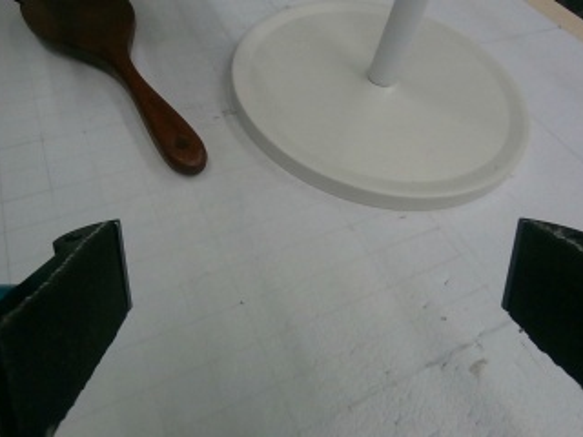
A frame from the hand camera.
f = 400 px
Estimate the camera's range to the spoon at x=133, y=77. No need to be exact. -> 24 cm.
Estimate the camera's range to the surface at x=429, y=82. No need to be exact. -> 28 cm.
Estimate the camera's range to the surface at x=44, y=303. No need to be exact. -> 6 cm.
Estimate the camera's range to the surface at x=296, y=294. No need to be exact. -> 19 cm.
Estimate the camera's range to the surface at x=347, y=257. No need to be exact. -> 20 cm.
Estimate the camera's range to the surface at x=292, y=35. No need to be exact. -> 30 cm.
